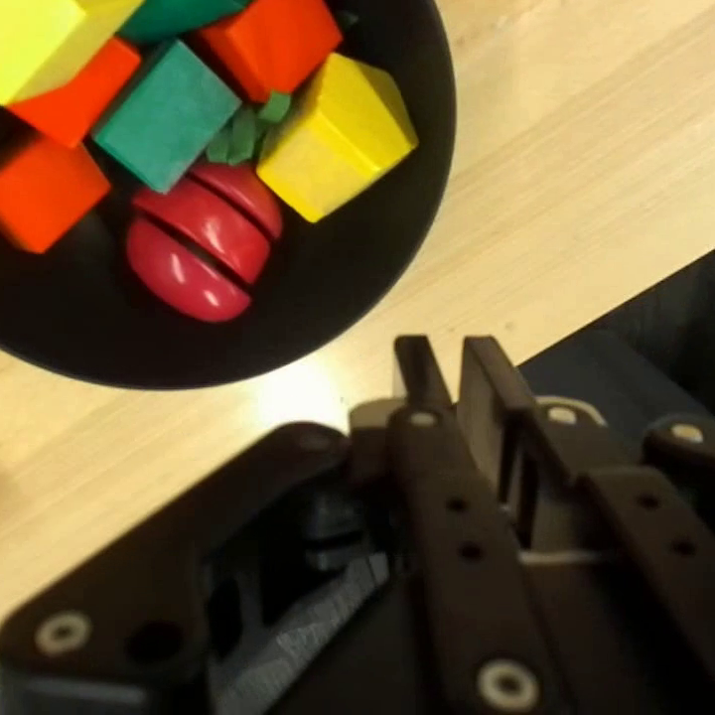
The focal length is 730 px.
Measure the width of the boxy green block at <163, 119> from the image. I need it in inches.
1.0

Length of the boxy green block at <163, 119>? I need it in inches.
1.5

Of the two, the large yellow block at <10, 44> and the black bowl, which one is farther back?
black bowl

